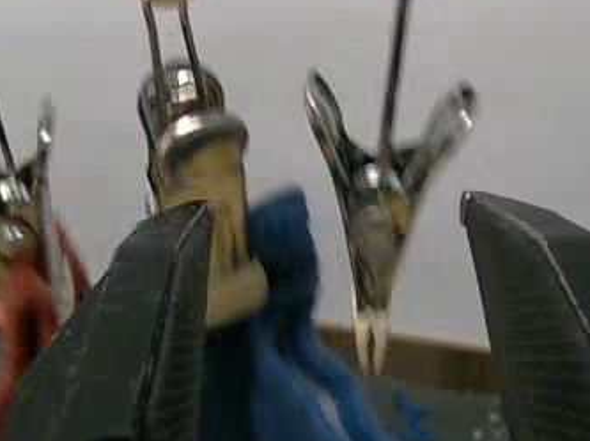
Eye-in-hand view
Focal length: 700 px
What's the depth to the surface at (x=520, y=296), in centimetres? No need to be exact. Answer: 9 cm
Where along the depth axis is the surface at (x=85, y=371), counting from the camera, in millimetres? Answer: 68 mm
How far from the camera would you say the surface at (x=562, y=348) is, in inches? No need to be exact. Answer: 3 in
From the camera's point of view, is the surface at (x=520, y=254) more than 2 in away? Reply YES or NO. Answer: YES
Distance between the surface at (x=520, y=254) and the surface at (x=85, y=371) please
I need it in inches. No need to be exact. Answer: 2 in
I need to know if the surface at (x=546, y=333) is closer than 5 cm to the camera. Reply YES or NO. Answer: NO
